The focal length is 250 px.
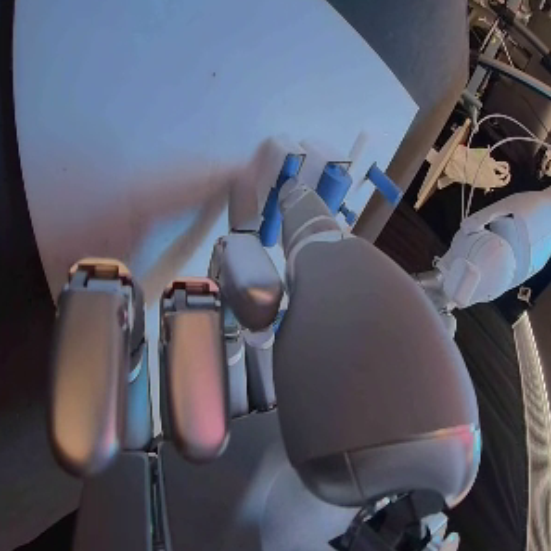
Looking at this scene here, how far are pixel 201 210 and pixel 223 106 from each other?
0.143 ft

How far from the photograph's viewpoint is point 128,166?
7.8 centimetres

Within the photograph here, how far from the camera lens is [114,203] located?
8.2 centimetres

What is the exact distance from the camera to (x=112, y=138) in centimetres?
6.7

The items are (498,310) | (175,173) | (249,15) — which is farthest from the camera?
(498,310)

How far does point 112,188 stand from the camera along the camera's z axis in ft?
0.255

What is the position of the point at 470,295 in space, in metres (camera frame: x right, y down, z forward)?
(0.274, 0.025, 0.289)

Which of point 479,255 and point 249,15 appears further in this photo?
point 479,255

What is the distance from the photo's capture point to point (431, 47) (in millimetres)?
196

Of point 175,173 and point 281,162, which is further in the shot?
point 281,162

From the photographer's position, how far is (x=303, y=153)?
0.133 metres

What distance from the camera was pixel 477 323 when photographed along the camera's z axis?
1.616 m

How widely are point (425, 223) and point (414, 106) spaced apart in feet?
7.175

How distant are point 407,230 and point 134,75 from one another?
2319 mm

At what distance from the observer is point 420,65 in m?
0.206

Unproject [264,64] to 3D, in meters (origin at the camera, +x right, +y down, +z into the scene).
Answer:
(-0.005, -0.071, 0.091)

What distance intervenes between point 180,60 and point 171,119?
0.018 m

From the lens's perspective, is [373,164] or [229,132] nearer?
[229,132]

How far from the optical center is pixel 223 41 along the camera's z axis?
7.3 cm

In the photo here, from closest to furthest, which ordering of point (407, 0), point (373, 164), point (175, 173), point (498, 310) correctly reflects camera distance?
point (175, 173) < point (407, 0) < point (373, 164) < point (498, 310)

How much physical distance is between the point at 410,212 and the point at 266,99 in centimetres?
241.3

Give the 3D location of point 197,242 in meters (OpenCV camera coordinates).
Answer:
(-0.043, -0.014, 0.133)

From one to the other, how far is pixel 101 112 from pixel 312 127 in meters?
0.117
